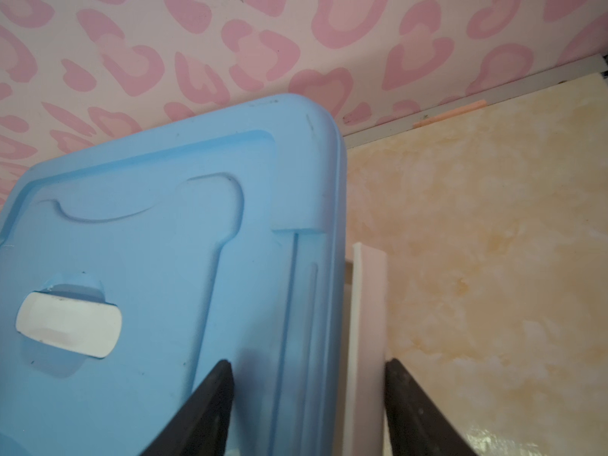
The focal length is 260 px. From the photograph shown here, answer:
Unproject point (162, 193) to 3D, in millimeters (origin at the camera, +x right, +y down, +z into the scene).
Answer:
(-83, -19, 151)

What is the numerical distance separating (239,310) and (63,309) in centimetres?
12.5

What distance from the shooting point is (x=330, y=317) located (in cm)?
8.7

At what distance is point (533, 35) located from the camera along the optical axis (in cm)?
24.0

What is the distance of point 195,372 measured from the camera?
10.5cm

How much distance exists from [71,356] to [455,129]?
0.36m

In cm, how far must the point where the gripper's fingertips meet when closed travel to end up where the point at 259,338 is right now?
2.0

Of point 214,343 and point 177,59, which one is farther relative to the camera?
point 177,59

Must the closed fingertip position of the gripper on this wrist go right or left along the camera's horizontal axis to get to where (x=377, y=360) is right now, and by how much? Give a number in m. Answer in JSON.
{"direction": "right", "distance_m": 0.025}

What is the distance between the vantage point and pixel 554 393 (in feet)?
0.60

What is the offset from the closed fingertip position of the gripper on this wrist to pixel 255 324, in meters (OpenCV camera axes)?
(-0.018, -0.016, 0.003)

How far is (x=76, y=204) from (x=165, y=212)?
104mm

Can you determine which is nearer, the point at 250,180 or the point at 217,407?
the point at 217,407

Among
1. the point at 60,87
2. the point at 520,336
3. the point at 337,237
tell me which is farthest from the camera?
the point at 60,87

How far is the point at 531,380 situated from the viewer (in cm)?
18.9

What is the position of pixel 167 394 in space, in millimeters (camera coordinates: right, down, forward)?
(-56, 64, 106)

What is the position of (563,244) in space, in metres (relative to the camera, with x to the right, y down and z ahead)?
(0.212, 0.013, 0.206)

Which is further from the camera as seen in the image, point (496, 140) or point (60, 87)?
point (60, 87)

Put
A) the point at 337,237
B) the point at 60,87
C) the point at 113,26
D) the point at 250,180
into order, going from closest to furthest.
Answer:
the point at 337,237, the point at 250,180, the point at 113,26, the point at 60,87

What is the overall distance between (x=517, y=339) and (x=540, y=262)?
63 mm

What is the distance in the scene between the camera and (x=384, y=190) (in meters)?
0.28

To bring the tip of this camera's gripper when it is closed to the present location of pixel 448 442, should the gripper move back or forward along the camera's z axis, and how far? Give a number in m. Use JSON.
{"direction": "back", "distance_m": 0.035}

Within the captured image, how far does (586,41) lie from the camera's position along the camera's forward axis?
0.807 feet

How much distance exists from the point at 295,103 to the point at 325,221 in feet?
0.20

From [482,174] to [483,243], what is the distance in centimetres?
6.6

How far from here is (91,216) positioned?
0.582ft

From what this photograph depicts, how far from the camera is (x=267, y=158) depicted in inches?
4.88
